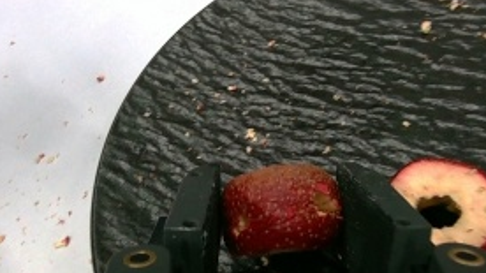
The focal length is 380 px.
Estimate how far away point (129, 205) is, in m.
0.133
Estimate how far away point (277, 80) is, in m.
0.155
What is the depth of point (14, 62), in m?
0.259
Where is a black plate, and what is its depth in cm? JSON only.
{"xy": [303, 62], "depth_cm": 15.5}
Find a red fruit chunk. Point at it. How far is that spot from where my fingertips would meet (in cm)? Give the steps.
Where the fingertips would meet: pixel (277, 187), depth ≈ 11.2 cm
Red fruit chunk: pixel (280, 199), depth ≈ 8.9 cm
Forward = object depth - fingertip depth = 8.9 - 11.2 = -2.3 cm
Right of the fingertips ≈ -0.1 cm
Down from the fingertips ≈ 0.2 cm
Total distance = sqrt(forward^2 + right^2 + down^2) = sqrt((-2.3)^2 + (-0.1)^2 + 0.2^2) = 2.3 cm
